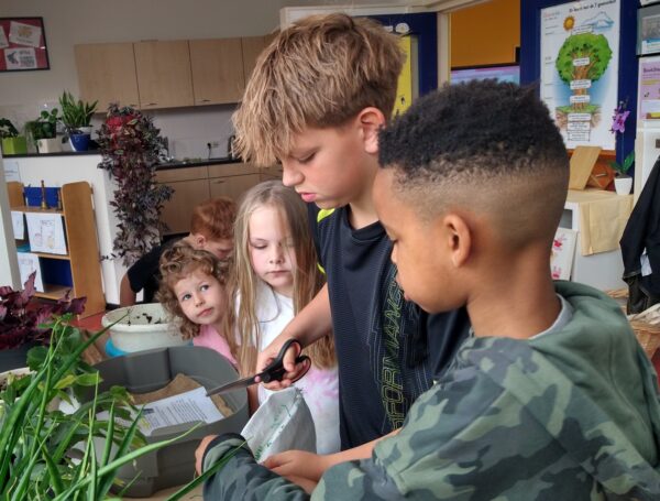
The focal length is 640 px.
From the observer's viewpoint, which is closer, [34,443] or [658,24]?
[34,443]

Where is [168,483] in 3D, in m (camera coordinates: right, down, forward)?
(-0.23, 0.33, 0.91)

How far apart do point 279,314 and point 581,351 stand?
42.6 inches

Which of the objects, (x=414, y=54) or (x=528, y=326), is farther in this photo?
(x=414, y=54)

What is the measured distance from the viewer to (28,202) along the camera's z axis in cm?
463

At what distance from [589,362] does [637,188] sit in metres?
3.04

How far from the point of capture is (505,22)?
21.2ft

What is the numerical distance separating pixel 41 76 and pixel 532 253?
6979 millimetres

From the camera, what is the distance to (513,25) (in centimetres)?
642

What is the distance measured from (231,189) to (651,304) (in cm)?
469

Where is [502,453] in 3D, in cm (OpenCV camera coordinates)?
(15, 17, 54)

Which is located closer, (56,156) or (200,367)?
(200,367)

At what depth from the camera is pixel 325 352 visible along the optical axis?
143 cm

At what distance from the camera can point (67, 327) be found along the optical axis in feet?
2.98

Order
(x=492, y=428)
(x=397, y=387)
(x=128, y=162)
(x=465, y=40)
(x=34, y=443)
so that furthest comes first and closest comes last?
(x=465, y=40) → (x=128, y=162) → (x=397, y=387) → (x=34, y=443) → (x=492, y=428)

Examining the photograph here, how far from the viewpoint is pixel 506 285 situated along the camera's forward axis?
62cm

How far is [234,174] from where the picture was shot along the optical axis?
22.4ft

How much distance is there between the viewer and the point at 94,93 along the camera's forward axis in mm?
6609

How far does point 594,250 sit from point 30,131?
4.79 m

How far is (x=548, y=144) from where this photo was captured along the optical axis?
1.96 feet

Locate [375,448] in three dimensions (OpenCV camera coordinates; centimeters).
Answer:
(4, 19, 60)

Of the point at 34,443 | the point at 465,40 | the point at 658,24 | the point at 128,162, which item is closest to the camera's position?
the point at 34,443

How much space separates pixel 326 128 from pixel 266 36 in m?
6.73
